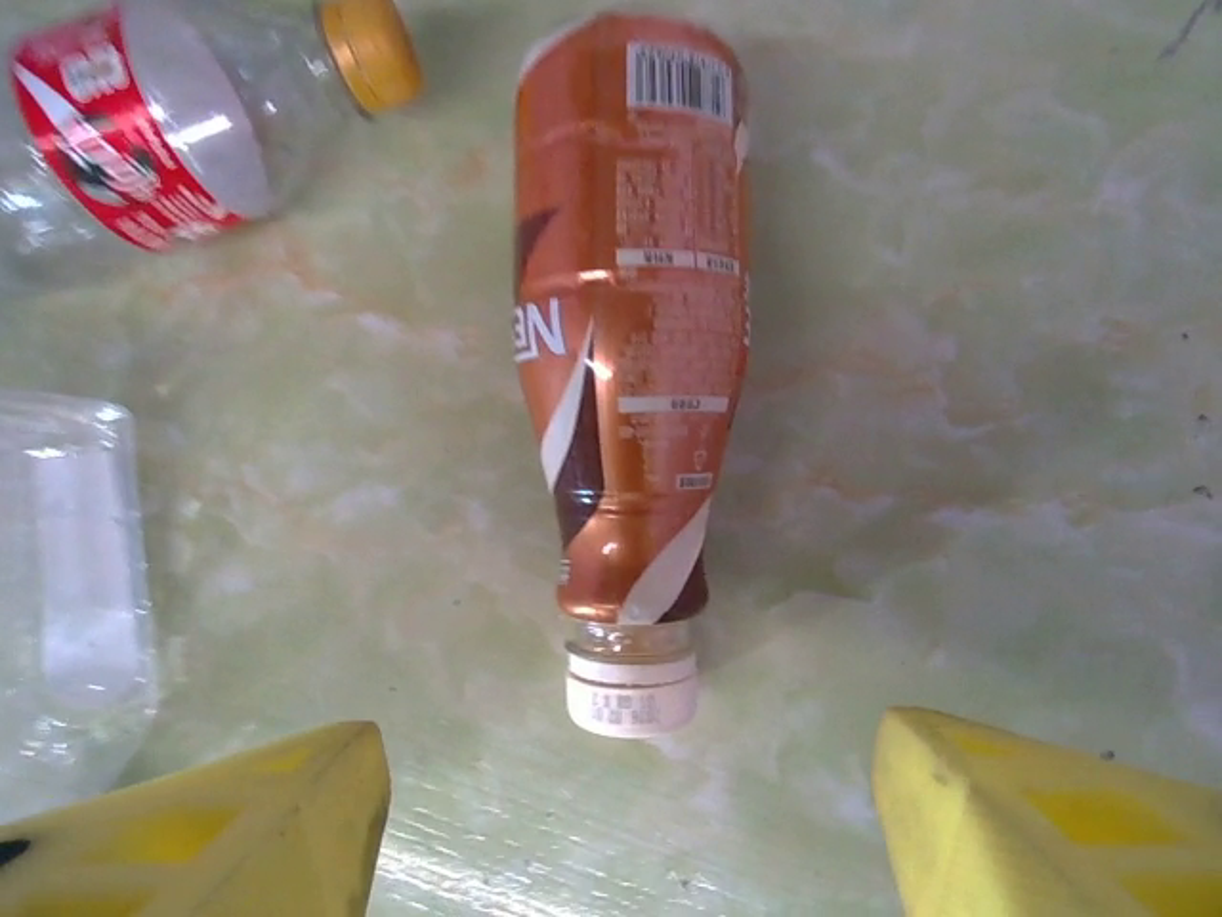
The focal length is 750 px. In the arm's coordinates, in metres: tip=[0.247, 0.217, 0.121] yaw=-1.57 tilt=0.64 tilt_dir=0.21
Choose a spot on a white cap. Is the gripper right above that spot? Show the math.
White cap: pixel (617, 698)
Where the gripper would land: (682, 681)
Error right in the image ≈ -0.014 m
Error up in the image ≈ -0.003 m
Image right, in the arm's axes = (cos(yaw), sin(yaw)) = (cos(-1.57), sin(-1.57)) = (0.001, -1.000)
Image up, in the arm's axes = (-sin(yaw), cos(yaw)) = (1.000, 0.001)
Move = error right * image right + error up * image up = -0.014 * (0.001, -1.000) + (-0.003) * (1.000, 0.001) = (-0.003, 0.014) m
Target = tip + move = (0.247, 0.217) + (-0.003, 0.014) = (0.244, 0.231) m
Length of the move = sqrt((-0.003)^2 + 0.014^2) = 0.014 m
Lined up (within 0.02 m)? 0.014 < 0.02, so yes
